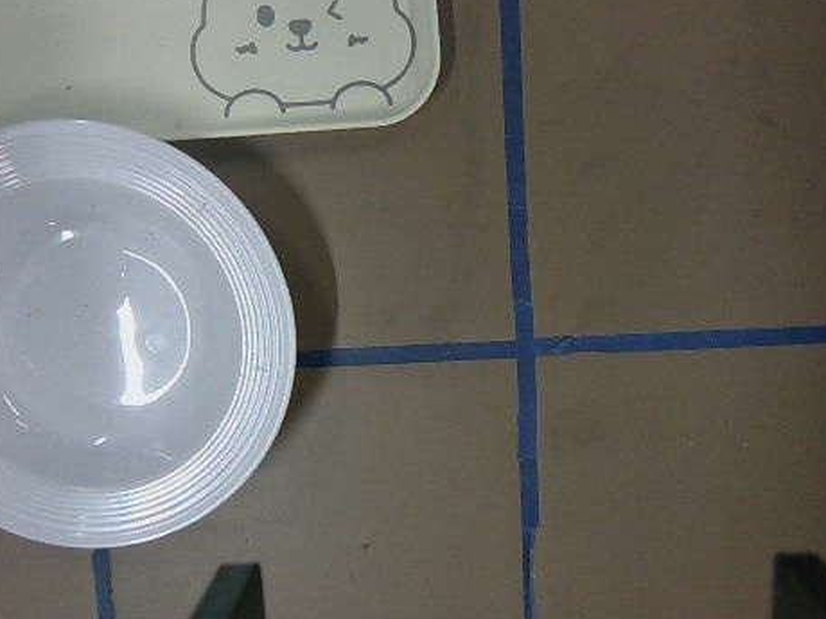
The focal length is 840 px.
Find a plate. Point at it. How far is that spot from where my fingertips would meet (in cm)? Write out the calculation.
Where the fingertips would meet: pixel (512, 576), depth ≈ 16.0 cm
Plate: pixel (85, 329), depth ≈ 45.1 cm
Ahead = object depth - fingertip depth = 45.1 - 16.0 = 29.1 cm
Right of the fingertips ≈ -20.9 cm
Down from the fingertips ≈ -2.9 cm
Total distance = sqrt(ahead^2 + right^2 + down^2) = sqrt(29.1^2 + (-20.9)^2 + (-2.9)^2) = 35.9 cm
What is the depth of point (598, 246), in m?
0.441
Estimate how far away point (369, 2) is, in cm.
42.3
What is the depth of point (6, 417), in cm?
44.8
